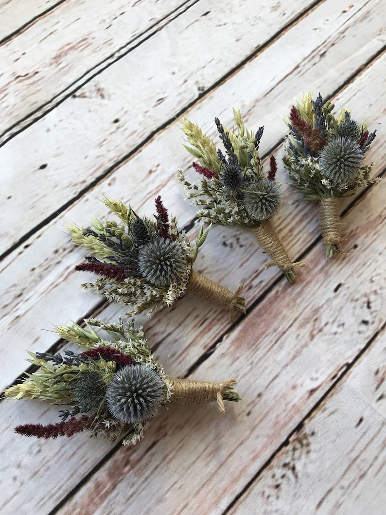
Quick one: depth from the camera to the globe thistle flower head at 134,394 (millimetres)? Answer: About 339 millimetres from the camera.
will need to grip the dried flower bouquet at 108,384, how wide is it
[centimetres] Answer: I'd estimate 6.8 centimetres.
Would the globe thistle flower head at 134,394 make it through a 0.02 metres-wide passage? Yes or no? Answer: No.
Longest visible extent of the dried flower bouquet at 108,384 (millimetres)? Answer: Maybe 134 millimetres.
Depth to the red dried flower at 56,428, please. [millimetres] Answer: 349 millimetres from the camera.
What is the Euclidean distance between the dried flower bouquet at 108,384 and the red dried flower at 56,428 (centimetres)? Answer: Best guess: 4.0 centimetres.
